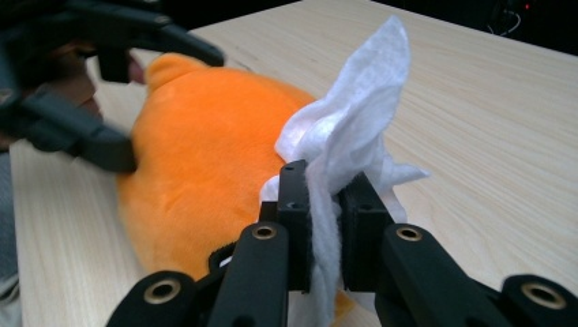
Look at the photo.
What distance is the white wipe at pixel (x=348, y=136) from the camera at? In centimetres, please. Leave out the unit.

8.3

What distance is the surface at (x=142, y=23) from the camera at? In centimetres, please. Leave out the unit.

16.2

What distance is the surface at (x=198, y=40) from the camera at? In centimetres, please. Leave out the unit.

16.7

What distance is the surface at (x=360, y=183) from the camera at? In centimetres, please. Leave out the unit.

8.6

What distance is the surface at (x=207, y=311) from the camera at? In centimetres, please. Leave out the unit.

6.0

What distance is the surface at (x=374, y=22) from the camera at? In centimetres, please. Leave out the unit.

49.1

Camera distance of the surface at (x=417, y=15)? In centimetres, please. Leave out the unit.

50.8

